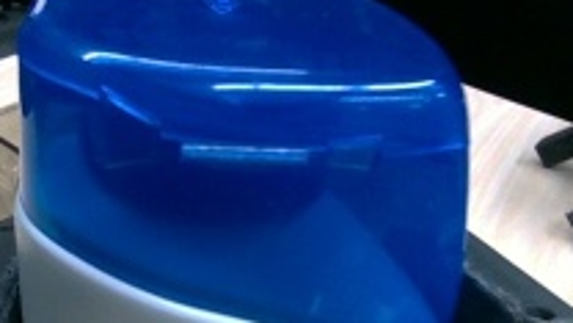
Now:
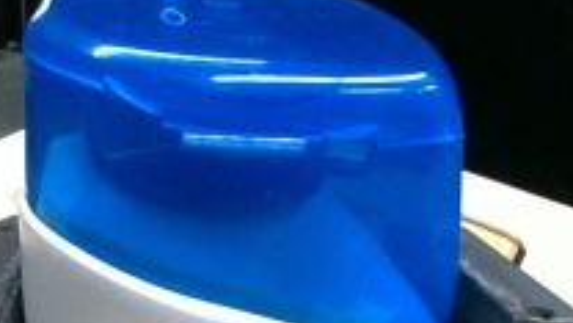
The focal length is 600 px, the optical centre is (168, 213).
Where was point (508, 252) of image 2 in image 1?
hidden
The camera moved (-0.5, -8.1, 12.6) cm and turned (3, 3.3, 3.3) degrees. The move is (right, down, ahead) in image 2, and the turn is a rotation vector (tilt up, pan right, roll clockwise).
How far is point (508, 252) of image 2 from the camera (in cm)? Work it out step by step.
Match in image 1: hidden, so can't triangulate
Depth by eye ≈ 26.6 cm
